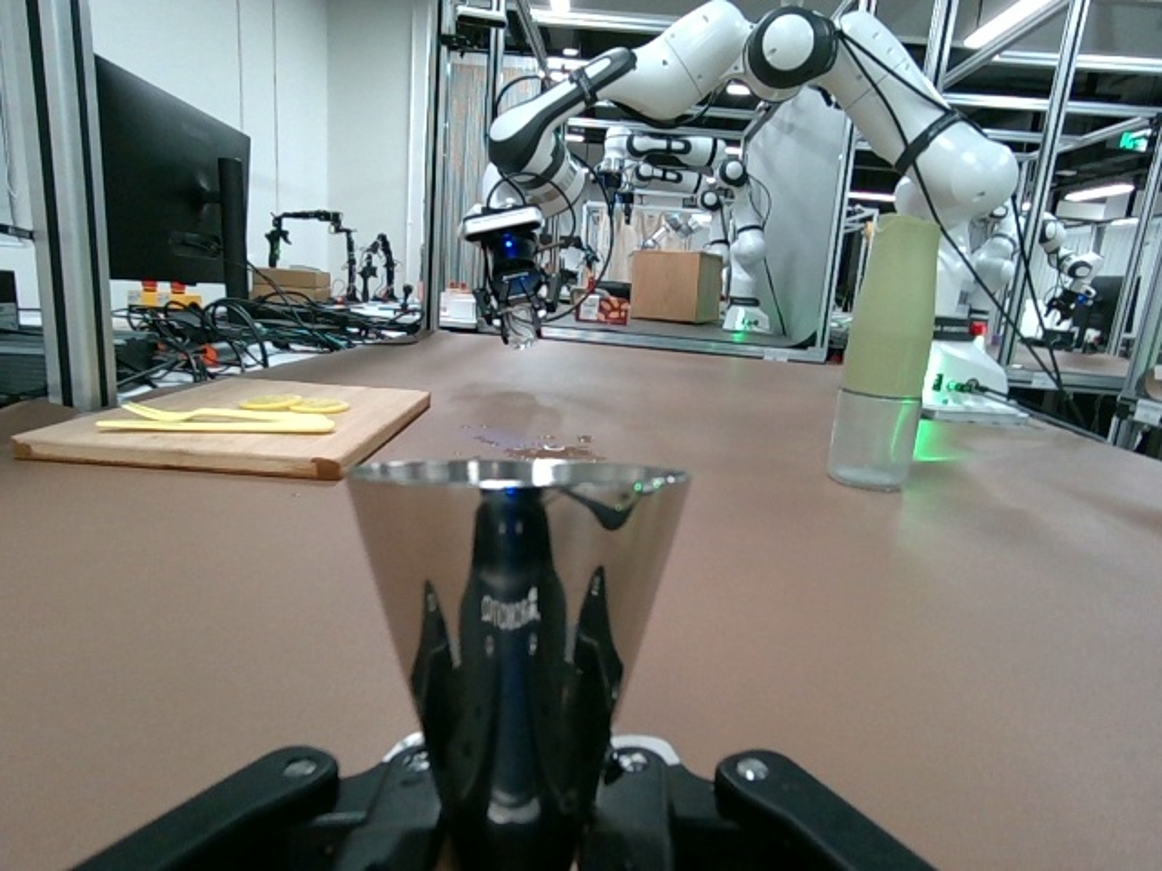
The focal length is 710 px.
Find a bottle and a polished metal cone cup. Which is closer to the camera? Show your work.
Bottle: pixel (885, 362), depth ≈ 59.7 cm
Polished metal cone cup: pixel (518, 570), depth ≈ 8.5 cm
Compare the depths: 8.5 < 59.7
Answer: polished metal cone cup
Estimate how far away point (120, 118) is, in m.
1.070
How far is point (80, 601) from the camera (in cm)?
31.8
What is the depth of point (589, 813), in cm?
9.7
